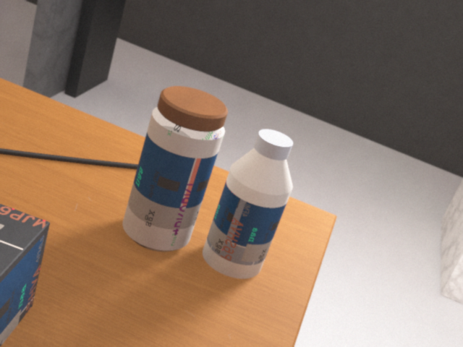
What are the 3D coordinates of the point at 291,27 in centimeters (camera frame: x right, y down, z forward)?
(25.2, -60.8, 289.4)

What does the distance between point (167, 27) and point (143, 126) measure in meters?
0.81

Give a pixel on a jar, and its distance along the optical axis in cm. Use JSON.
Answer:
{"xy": [174, 168], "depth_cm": 56.6}

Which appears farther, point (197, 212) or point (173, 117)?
point (197, 212)

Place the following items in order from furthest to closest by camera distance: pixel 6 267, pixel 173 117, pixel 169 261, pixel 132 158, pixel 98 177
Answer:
1. pixel 132 158
2. pixel 98 177
3. pixel 169 261
4. pixel 173 117
5. pixel 6 267

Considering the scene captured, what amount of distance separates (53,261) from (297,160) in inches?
80.07

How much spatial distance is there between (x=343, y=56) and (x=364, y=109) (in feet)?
0.79

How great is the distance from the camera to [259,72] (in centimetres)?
300.7

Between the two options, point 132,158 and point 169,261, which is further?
point 132,158

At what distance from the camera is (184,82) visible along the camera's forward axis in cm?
290.4

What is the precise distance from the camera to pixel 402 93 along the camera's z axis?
9.351 feet

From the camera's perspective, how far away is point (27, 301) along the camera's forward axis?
0.48 m

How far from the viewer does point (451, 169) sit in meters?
2.90

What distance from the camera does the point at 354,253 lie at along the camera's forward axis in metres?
2.07

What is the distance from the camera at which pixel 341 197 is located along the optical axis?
2379 millimetres

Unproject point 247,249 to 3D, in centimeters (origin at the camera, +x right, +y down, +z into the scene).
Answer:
(1.4, 6.5, 59.6)

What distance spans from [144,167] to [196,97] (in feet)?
0.24

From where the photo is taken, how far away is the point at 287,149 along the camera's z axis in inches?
22.51
